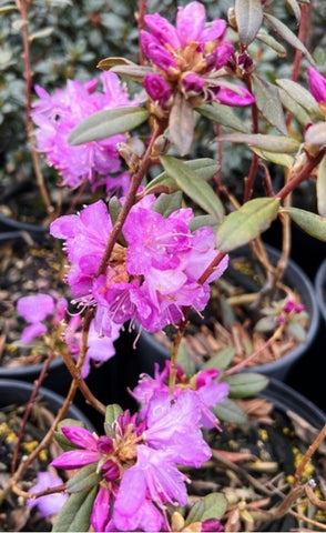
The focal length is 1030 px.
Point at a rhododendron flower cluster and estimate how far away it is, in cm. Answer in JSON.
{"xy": [138, 265], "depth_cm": 52.6}
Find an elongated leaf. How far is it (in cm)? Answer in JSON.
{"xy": [263, 141], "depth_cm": 51.0}
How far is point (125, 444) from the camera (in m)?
0.557
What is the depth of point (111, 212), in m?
0.559
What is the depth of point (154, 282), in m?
0.522
